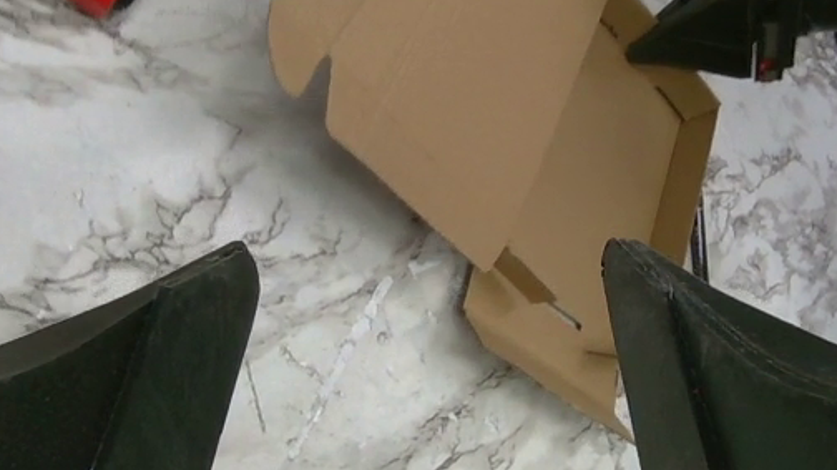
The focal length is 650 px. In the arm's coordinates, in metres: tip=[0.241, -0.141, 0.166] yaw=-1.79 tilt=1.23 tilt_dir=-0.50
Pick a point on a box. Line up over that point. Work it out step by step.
Box: pixel (474, 50)
Where the gripper would land: (214, 295)
Offset right in the picture: about 0.087 m
Offset up in the picture: about 0.109 m
Picture right, in the arm's axes = (cos(yaw), sin(yaw)) = (cos(-1.79), sin(-1.79)) = (-0.217, -0.976)
Picture up, in the arm's axes = (-sin(yaw), cos(yaw)) = (0.976, -0.217)
Move = offset right * picture right + offset up * picture up = 0.087 * (-0.217, -0.976) + 0.109 * (0.976, -0.217) = (0.088, -0.109) m
New position = tip + move = (0.241, -0.141) + (0.088, -0.109) = (0.329, -0.250) m
Length of the move = sqrt(0.088^2 + (-0.109)^2) = 0.140 m
Already lined up (within 0.02 m)? 0.140 >= 0.02, so no
